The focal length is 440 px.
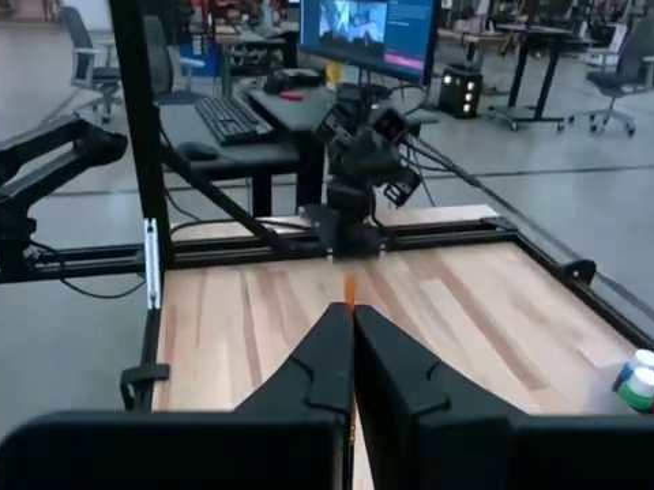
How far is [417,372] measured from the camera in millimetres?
71

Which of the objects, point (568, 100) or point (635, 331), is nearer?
point (635, 331)

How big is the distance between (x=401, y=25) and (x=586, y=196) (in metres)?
2.999

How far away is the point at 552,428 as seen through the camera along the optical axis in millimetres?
36

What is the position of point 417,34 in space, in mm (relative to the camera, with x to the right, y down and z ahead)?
(207, -483, 1028)

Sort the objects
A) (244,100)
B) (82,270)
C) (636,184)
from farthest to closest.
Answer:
(636,184) → (244,100) → (82,270)

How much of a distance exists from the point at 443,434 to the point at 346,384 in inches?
0.73

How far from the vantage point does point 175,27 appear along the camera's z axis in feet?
13.507

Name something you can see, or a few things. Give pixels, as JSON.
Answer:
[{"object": "thin paintbrush", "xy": [349, 289]}]

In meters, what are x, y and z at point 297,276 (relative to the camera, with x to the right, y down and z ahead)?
(-0.055, 0.059, 0.822)

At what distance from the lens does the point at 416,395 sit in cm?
6.4

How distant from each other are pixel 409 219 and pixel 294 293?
1.272ft

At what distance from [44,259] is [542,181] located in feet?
12.229

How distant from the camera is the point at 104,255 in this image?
0.817 m

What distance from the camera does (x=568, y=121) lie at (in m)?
5.237

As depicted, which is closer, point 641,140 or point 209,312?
point 209,312

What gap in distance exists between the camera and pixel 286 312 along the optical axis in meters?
0.733

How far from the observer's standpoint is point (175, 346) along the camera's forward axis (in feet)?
2.127
